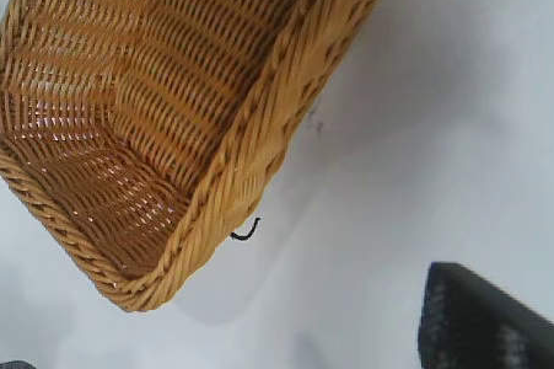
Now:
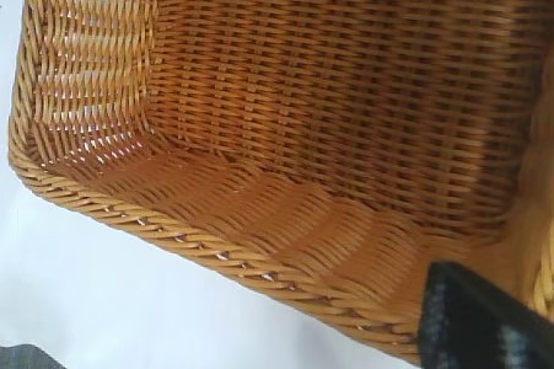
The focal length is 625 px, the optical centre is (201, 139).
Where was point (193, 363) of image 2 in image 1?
out of view
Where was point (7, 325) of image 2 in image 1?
out of view
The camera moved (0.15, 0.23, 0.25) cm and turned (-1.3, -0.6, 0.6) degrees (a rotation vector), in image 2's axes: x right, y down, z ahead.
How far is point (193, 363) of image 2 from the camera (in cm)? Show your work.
Same point in image 1: out of view, so can't triangulate
Depth by eye ≈ 38.6 cm
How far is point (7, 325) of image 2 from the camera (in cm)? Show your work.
Same point in image 1: out of view, so can't triangulate
Depth by eye ≈ 50.2 cm
